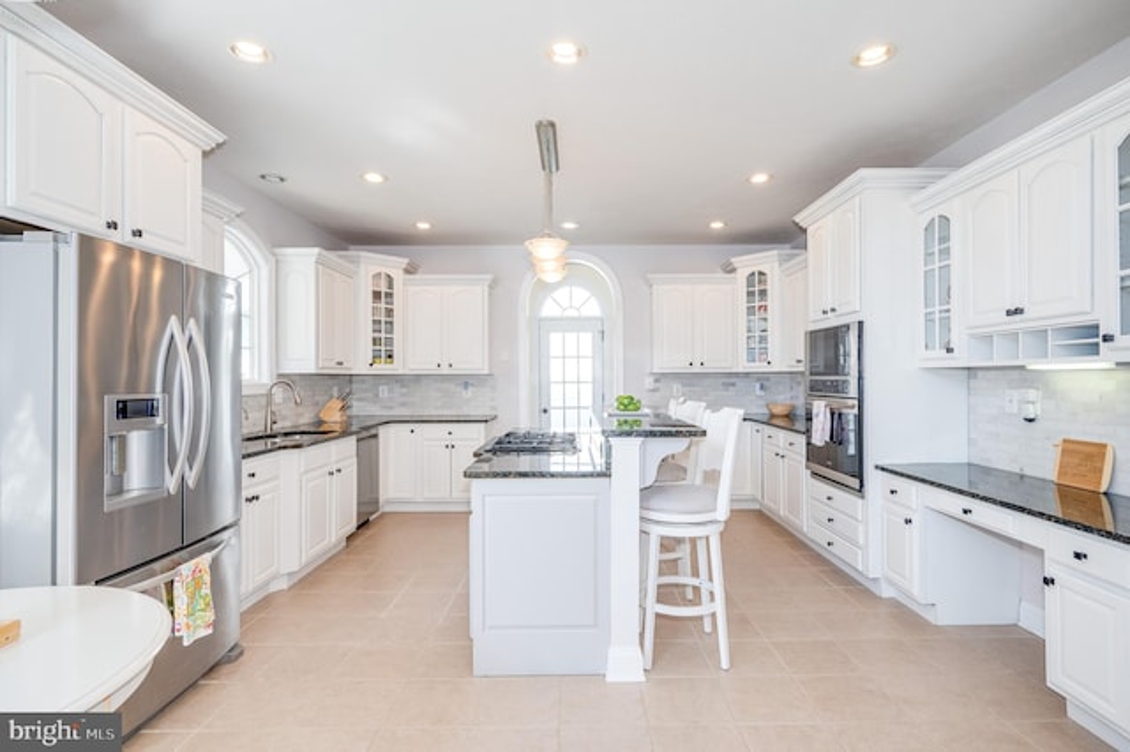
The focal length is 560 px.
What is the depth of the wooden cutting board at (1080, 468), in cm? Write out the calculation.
Endpoints: (1055, 461), (1113, 469)
Real span ≈ 25.6 cm
Apparent span = √((1113 - 1055)² + (469 - 461)²) = 59 px
Distance from the camera = focal length × real span / apparent span = 560 × 25.6 / 59 = 243.0 cm
